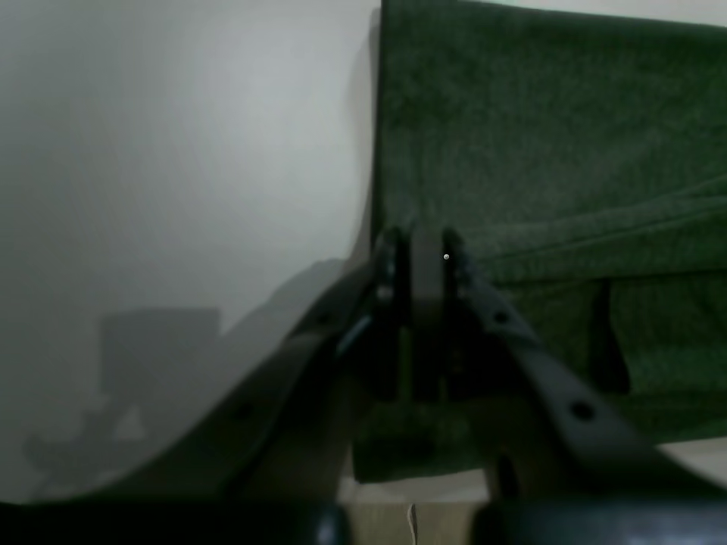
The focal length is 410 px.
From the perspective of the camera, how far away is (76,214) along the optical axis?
0.190m

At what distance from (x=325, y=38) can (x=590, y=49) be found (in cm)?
11.3

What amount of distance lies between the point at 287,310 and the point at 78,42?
0.138 meters

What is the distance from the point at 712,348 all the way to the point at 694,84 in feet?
0.407

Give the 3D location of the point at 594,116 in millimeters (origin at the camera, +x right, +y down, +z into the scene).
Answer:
(103, -70, 172)

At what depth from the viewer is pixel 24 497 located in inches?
7.97

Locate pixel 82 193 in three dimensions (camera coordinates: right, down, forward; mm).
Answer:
(-116, -33, 189)

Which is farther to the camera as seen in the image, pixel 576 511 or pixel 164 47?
pixel 164 47

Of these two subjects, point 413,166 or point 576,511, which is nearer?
point 576,511

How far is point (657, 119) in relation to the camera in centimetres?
17.2

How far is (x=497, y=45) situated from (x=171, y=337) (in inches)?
7.46

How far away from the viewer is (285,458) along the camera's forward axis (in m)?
0.062

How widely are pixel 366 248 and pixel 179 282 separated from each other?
8.2 centimetres

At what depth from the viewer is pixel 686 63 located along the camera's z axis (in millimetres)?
166

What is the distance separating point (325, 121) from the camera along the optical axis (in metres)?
0.177

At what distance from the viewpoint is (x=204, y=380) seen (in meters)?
0.195

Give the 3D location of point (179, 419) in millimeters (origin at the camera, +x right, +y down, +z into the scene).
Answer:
(-82, 67, 197)

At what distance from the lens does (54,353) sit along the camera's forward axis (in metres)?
0.196

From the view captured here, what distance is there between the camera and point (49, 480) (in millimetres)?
201

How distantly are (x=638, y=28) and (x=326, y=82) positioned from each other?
136 mm

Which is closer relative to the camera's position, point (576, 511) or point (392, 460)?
point (576, 511)
